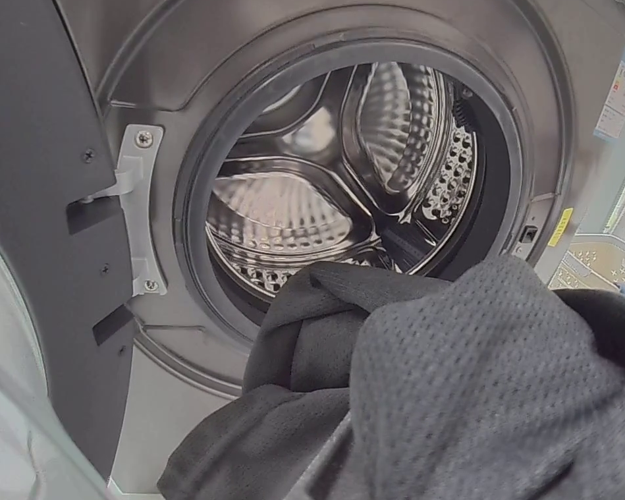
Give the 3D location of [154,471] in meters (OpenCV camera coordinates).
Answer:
(-0.223, 0.293, 0.421)

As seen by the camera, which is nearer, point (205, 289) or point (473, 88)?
point (473, 88)

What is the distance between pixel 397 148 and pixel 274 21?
1.428 feet

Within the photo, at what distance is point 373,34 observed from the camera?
19.9cm

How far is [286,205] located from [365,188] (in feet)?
0.475

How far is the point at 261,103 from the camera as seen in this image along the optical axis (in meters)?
0.213

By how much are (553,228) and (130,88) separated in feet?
1.453

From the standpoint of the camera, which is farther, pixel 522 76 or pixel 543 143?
pixel 543 143

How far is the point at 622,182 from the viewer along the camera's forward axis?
139.0 cm

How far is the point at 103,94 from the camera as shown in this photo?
190 mm

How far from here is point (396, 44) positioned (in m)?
0.204

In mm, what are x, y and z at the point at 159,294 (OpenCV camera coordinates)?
(-126, 37, 284)

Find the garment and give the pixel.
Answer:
(517,435)

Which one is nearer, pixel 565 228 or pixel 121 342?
pixel 121 342

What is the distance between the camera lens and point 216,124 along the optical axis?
0.712 ft

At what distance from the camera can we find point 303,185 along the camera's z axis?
577 mm

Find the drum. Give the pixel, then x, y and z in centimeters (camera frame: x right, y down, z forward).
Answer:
(357, 169), at (7.5, -13.8, 57.7)

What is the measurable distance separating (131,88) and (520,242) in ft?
1.327

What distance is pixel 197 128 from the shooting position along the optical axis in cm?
21.8
